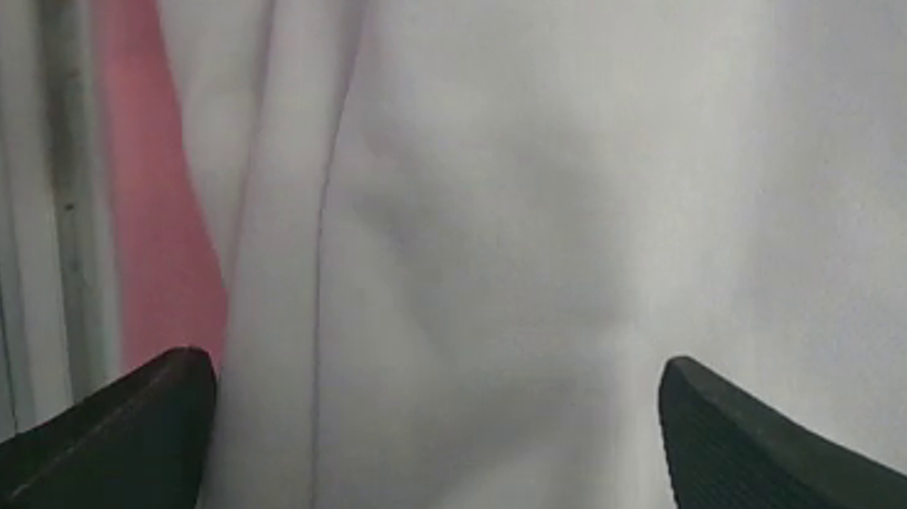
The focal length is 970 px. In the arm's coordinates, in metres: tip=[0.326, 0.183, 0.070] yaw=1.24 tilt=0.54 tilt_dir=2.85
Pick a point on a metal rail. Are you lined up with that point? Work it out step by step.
Metal rail: pixel (40, 102)
Spot straight below the gripper: (429, 371)
Offset right in the picture: about -0.081 m
Offset up in the picture: about 0.032 m
Picture right, in the arm's axes = (cos(yaw), sin(yaw)) = (cos(1.24), sin(1.24)) = (0.325, 0.946)
Picture up, in the arm's axes = (-sin(yaw), cos(yaw)) = (-0.946, 0.325)
Move = offset right * picture right + offset up * picture up = -0.081 * (0.325, 0.946) + 0.032 * (-0.946, 0.325) = (-0.057, -0.066) m
Target = tip + move = (0.326, 0.183) + (-0.057, -0.066) = (0.269, 0.117) m
Distance to move = sqrt((-0.057)^2 + (-0.066)^2) = 0.087 m
Lined up (within 0.02 m)? 0.087 >= 0.02, so no
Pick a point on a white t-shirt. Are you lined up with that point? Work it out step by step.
White t-shirt: pixel (704, 151)
Spot straight below the gripper: (429, 371)
Offset right in the picture: about 0.044 m
Offset up in the picture: about 0.032 m
Picture right, in the arm's axes = (cos(yaw), sin(yaw)) = (cos(1.24), sin(1.24)) = (0.325, 0.946)
Picture up, in the arm's axes = (-sin(yaw), cos(yaw)) = (-0.946, 0.325)
Move = offset right * picture right + offset up * picture up = 0.044 * (0.325, 0.946) + 0.032 * (-0.946, 0.325) = (-0.016, 0.052) m
Target = tip + move = (0.326, 0.183) + (-0.016, 0.052) = (0.310, 0.235) m
Distance to move = sqrt((-0.016)^2 + 0.052^2) = 0.054 m
Lined up (within 0.02 m)? 0.054 >= 0.02, so no
